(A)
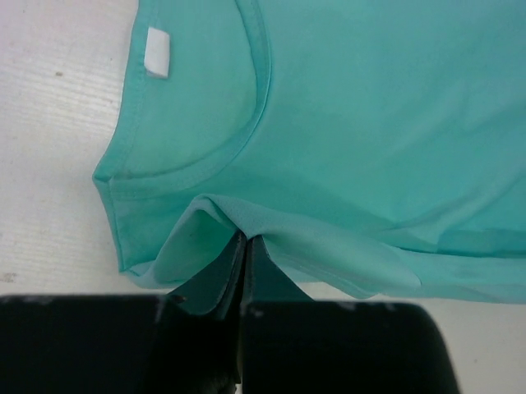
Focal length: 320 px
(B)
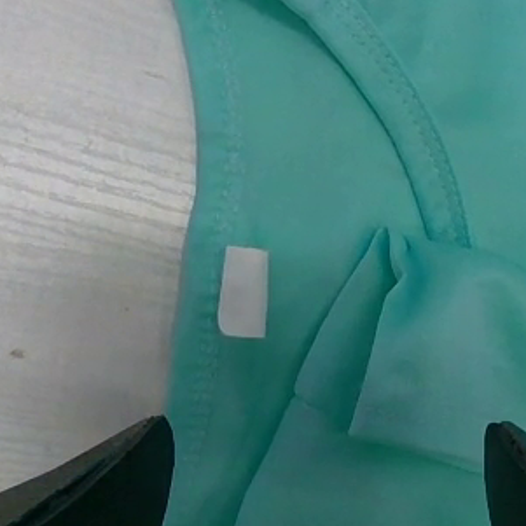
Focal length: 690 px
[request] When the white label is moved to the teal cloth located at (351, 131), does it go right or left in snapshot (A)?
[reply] right
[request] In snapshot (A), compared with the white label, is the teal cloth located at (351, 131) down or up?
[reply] down
